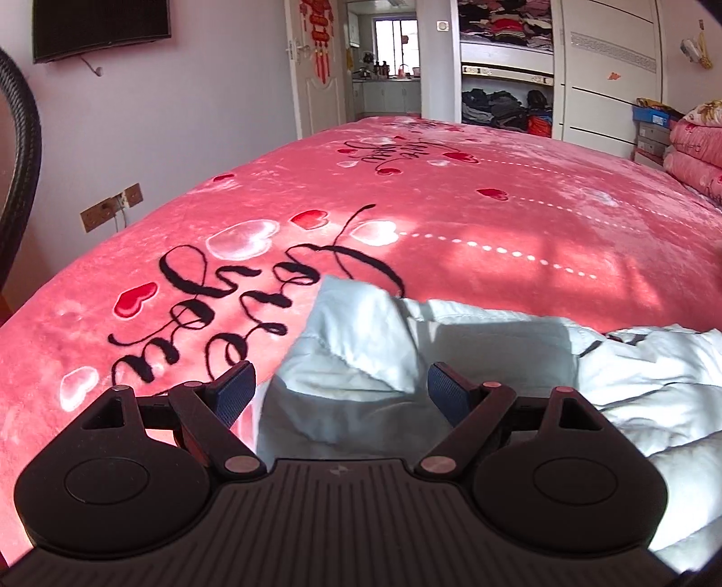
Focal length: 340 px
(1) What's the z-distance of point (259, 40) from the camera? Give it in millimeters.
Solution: 1634 millimeters.
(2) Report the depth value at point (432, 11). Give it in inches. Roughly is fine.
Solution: 72 inches.
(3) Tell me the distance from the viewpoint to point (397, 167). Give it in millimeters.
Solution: 573 millimeters.
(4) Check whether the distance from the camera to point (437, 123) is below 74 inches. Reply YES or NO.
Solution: YES.
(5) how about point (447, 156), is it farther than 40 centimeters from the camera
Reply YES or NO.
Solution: YES.
